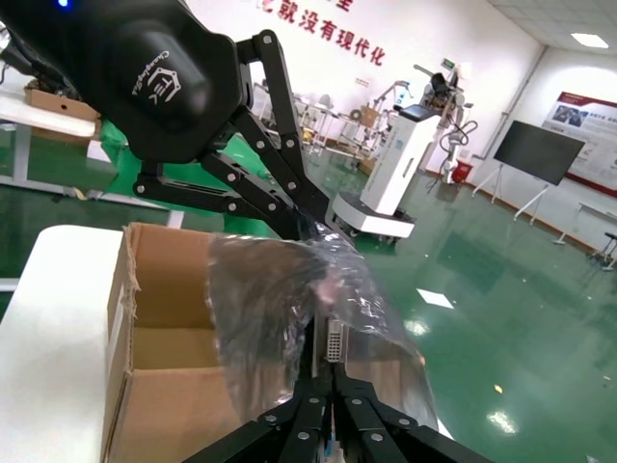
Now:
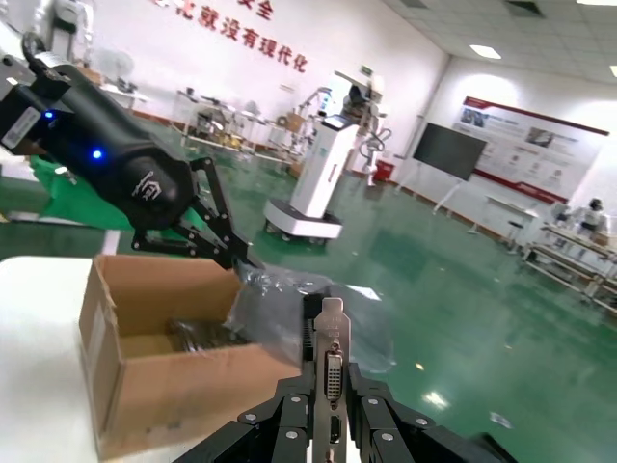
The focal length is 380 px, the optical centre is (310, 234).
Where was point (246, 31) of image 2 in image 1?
[324, 23]
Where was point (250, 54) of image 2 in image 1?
[327, 46]
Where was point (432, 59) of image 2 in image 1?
[523, 50]
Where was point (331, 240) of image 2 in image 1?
[401, 240]
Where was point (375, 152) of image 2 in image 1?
[457, 147]
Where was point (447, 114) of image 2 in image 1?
[537, 111]
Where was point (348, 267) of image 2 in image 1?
[417, 269]
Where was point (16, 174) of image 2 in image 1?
[97, 155]
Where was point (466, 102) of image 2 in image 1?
[560, 98]
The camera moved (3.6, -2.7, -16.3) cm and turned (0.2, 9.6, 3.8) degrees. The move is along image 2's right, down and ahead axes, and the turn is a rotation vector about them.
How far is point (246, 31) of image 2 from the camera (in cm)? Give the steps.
In image 1: (324, 23)
Lens distortion: small
Corrected for the turn = (324, 23) rotated by (-0.2, -9.6, -3.8) degrees = (246, 24)
Disparity in y = 24 - 31 = -7 px, too small to triangulate
Depth ≈ 552.8 cm
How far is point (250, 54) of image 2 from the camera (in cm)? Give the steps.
In image 1: (327, 46)
Lens distortion: small
Corrected for the turn = (327, 46) rotated by (-0.2, -9.6, -3.8) degrees = (251, 47)
Disparity in y = 47 - 54 = -7 px, too small to triangulate
Depth ≈ 566.0 cm
